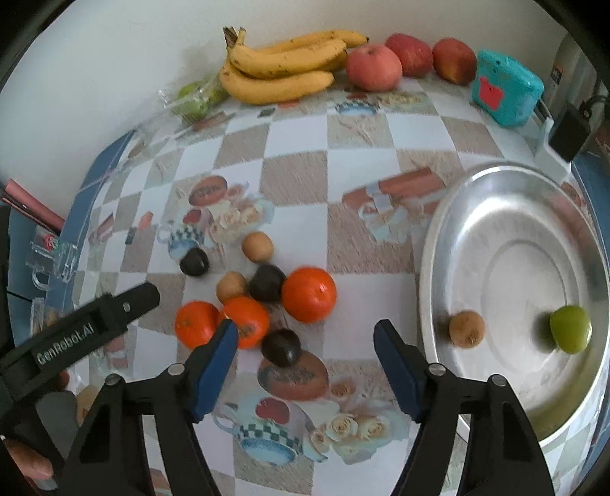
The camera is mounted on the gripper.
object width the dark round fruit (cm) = 3
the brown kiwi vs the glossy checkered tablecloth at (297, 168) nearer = brown kiwi
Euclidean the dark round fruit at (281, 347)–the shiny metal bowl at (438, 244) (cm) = 12
